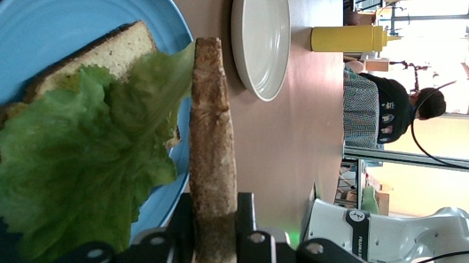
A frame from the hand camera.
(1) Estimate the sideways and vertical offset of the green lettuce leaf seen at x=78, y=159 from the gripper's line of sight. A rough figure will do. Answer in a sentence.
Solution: Getting the TCP in line with the green lettuce leaf seen at x=78, y=159 takes 8cm left and 2cm up.
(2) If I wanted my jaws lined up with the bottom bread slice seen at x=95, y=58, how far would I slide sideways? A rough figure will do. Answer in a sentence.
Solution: The lateral move that lines the hand up with the bottom bread slice seen at x=95, y=58 is 8cm left.
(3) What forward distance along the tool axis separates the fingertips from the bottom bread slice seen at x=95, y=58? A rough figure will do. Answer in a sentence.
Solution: Along where the gripper points, the separation between its tips and the bottom bread slice seen at x=95, y=58 is 6cm.
